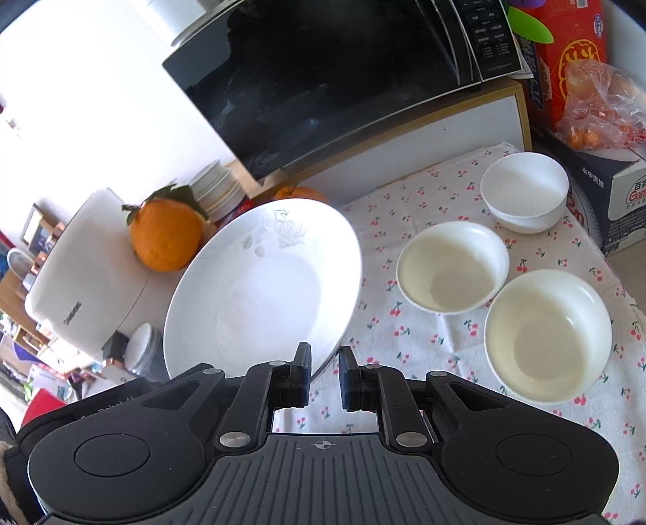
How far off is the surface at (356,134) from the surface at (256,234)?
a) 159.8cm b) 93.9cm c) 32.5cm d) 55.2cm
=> c)
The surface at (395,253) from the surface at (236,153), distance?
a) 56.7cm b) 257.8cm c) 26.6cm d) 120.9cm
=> c)
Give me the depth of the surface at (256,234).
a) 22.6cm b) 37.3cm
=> a)
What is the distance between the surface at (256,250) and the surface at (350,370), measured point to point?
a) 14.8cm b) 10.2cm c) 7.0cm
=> a)
